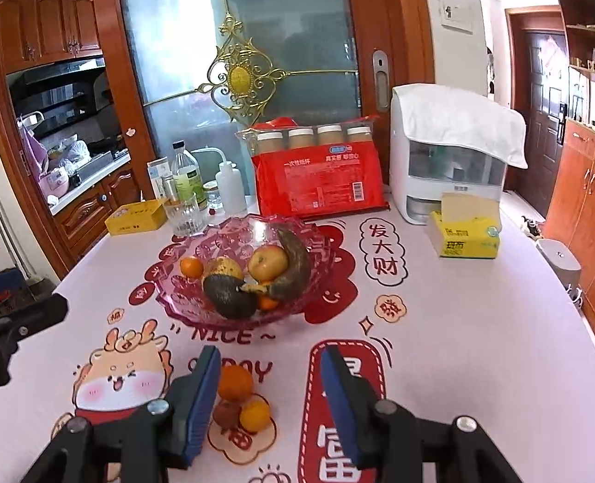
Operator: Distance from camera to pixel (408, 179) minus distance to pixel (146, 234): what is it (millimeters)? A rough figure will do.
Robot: -137mm
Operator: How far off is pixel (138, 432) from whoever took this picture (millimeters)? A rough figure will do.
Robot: 55mm
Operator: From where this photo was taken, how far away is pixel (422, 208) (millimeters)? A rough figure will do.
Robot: 556mm
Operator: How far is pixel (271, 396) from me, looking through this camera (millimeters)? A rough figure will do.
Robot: 296mm
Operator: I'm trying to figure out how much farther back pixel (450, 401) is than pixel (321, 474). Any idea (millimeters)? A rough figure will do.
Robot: 52mm
